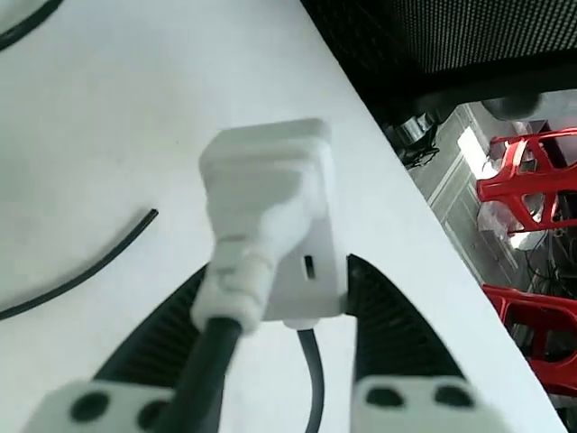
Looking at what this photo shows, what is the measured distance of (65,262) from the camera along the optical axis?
0.533 feet

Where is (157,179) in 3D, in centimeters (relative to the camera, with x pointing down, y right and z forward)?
(-1.7, -6.4, 18.6)

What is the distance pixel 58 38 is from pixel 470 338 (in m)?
0.310

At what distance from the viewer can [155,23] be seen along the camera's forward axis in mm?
194

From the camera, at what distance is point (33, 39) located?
164mm

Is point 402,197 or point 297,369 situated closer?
point 297,369

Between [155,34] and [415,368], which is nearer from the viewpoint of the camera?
[415,368]

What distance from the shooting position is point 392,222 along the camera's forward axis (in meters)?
0.270

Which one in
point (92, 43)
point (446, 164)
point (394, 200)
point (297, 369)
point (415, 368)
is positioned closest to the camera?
point (415, 368)

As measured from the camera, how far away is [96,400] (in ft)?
0.239

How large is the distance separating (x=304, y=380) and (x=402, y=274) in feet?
0.315

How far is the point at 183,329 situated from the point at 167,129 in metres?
0.122

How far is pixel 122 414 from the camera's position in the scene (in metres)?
0.070

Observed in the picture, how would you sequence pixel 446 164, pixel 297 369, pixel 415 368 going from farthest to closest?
pixel 446 164 → pixel 297 369 → pixel 415 368

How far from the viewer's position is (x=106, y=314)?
16.8cm

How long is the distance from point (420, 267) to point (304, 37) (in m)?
0.167

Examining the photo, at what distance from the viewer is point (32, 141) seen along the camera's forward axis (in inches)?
6.32

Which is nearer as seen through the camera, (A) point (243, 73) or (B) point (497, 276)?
(A) point (243, 73)

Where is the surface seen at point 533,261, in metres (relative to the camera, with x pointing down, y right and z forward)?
(0.200, 1.066, 1.841)

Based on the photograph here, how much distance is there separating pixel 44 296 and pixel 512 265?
6.218ft

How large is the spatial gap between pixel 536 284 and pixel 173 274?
80.12 inches

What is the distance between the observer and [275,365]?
209 millimetres

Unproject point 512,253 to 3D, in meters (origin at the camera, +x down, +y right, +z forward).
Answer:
(0.159, 0.923, 1.748)
